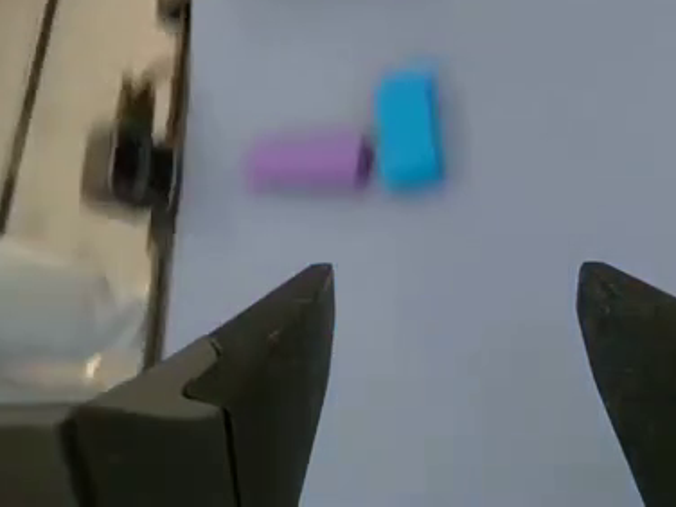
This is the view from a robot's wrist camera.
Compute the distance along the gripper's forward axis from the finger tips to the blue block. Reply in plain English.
The axial distance from the jaws to the blue block is 18.4 cm.
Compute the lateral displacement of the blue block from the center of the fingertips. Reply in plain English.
The arm's lateral step to align the jaws with the blue block is 0.6 cm left.
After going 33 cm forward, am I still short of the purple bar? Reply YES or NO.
NO
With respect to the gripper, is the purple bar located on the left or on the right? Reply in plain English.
To line up with the purple bar, the gripper must shift left.
